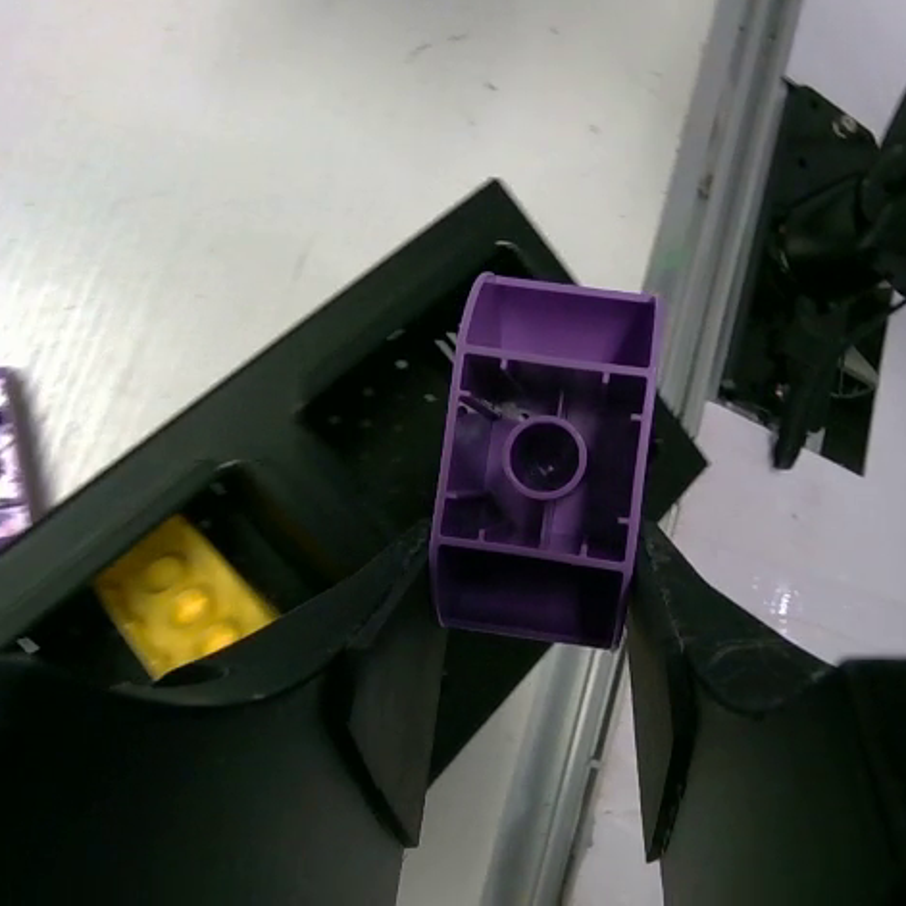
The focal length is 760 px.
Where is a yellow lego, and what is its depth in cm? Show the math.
Location: (177, 595)
Edge pixels: (125, 640), (227, 565)
Apparent span = sqrt((227 - 125)**2 + (640 - 565)**2) = 127 px
Real span ~ 3.4 cm
Depth = focal length * real span / apparent span = 760 * 3.4 / 127 = 20.3 cm
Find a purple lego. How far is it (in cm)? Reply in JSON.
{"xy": [545, 462], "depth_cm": 13.5}
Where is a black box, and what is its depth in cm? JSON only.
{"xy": [293, 351], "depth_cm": 17.9}
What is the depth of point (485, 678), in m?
0.195
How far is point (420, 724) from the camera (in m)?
0.113
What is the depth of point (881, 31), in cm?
49.1
